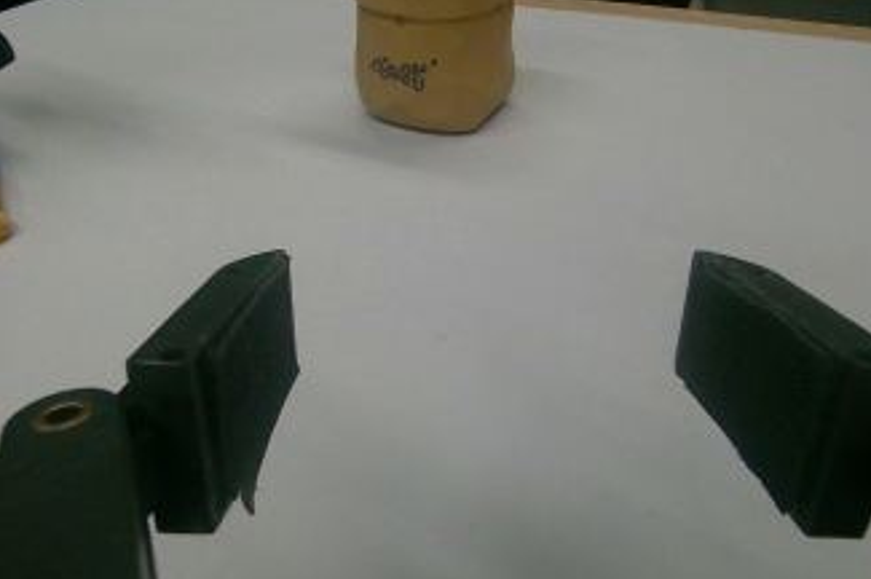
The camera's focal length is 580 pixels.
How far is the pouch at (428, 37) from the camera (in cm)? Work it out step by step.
Real span ≈ 7.4 cm
Endpoints: (357, 37), (510, 37)
Span in the image = 510 - 357 = 153 px
Depth = focal length · real span / span in the image = 580 · 7.4 / 153 = 28.1 cm
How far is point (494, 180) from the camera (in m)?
0.266
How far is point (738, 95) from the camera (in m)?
0.313
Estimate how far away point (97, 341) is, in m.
0.206
